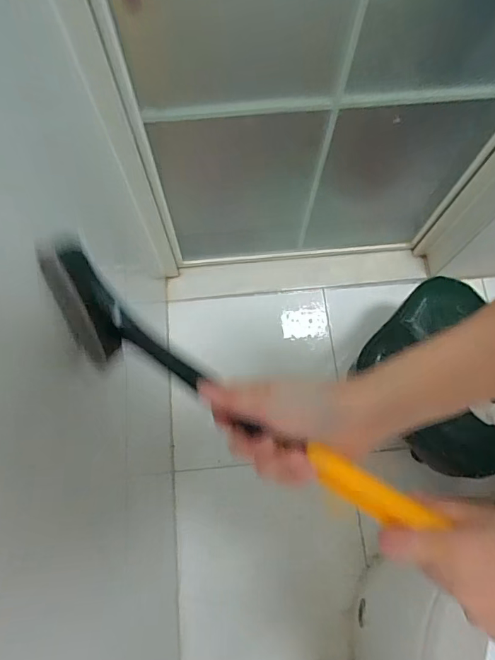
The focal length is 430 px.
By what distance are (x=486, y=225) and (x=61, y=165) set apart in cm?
75.2

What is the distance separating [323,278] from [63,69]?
2.299 feet

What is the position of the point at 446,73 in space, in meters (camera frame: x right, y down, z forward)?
(0.320, -0.413, 0.689)

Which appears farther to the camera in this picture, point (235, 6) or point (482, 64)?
point (482, 64)

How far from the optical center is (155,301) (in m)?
1.01

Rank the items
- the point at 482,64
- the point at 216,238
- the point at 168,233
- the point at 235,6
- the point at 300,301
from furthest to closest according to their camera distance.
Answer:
the point at 216,238 > the point at 300,301 > the point at 168,233 > the point at 482,64 > the point at 235,6

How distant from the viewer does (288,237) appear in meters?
1.20

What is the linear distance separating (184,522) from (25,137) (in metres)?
0.76

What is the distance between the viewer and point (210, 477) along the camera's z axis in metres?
0.94

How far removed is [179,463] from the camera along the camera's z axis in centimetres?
92.6

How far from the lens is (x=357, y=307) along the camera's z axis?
1028mm

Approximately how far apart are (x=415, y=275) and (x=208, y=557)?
0.80 m

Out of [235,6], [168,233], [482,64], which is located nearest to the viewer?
[235,6]

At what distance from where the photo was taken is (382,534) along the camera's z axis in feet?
0.88

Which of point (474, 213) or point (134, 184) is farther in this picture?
point (474, 213)

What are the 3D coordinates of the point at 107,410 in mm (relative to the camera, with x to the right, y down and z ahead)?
(-286, 164, 877)

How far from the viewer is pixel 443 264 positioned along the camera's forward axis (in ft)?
3.16

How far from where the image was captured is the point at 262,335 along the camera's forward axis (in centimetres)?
106.0

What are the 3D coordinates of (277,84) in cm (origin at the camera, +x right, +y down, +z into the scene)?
(5.0, -41.3, 72.0)

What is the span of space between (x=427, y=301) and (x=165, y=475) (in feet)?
2.09

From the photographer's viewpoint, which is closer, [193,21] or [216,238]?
[193,21]

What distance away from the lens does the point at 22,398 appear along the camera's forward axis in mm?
791

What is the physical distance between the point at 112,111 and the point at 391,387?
0.55 meters
